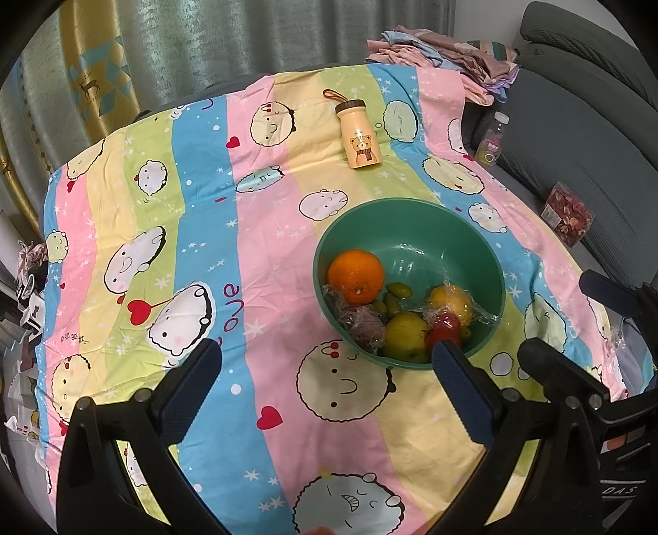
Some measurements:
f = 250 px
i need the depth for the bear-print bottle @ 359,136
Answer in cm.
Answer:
44.0 cm
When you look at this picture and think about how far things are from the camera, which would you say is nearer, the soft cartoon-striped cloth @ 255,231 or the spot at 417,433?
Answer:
The spot at 417,433
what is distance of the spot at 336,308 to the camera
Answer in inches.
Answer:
9.7 in
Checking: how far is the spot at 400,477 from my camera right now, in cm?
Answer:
17.4 cm
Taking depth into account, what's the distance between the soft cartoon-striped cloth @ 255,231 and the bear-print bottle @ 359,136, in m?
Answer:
0.269 m
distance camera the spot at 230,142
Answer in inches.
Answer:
17.0 in
